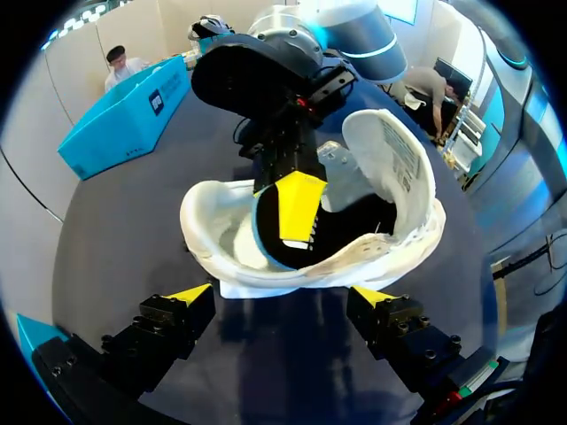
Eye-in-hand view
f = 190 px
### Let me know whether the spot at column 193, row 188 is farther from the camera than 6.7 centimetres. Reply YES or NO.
YES

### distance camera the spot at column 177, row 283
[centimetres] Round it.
19 centimetres

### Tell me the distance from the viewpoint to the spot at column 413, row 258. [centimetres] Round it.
15 centimetres

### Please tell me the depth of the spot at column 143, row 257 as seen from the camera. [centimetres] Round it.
20 centimetres

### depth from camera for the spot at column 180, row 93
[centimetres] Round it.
40 centimetres

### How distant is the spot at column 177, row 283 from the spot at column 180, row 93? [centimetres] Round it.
52 centimetres

